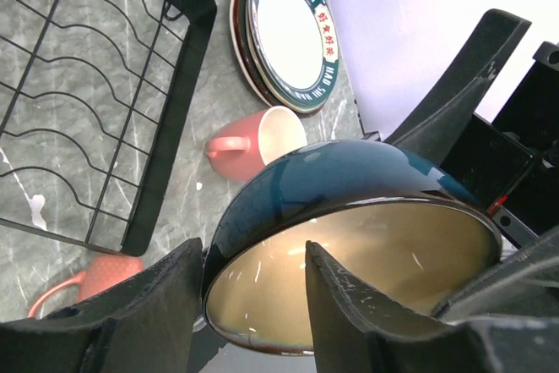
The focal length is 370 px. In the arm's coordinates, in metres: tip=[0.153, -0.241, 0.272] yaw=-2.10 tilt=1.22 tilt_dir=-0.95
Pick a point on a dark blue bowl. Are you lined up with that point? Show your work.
Dark blue bowl: pixel (334, 181)
Where the gripper would land if lowered vertically: (45, 250)
Error right in the image ≈ -0.009 m (measured parallel to the ground, though from here the point appears right of the landing spot)
Error up in the image ≈ 0.020 m
Image right, in the arm's axes = (cos(yaw), sin(yaw)) = (cos(-2.10), sin(-2.10)) = (-0.505, -0.863)
Image up, in the arm's axes = (-sin(yaw), cos(yaw)) = (0.863, -0.505)
Move = error right × image right + error up × image up = -0.009 × (-0.505, -0.863) + 0.020 × (0.863, -0.505) = (0.022, -0.002) m
New position = tip + move = (0.153, -0.241) + (0.022, -0.002) = (0.175, -0.243) m
Distance to move = √(0.022² + (-0.002)²) = 0.022 m
Lined up (within 0.02 m)? 0.022 ≥ 0.02, so no
